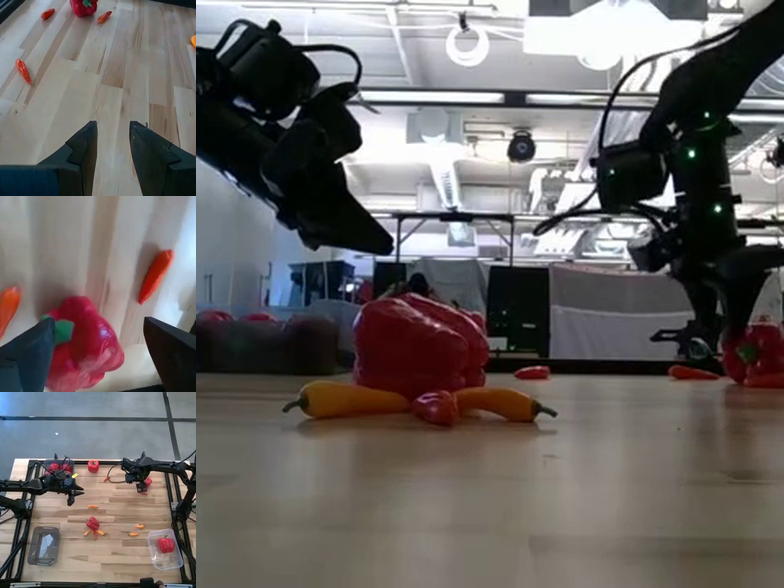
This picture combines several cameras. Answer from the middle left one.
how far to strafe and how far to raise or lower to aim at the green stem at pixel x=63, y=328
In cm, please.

That's 2.6 cm left and 1.0 cm down.

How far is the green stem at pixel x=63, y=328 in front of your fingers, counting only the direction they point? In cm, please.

Around 1.2 cm forward.

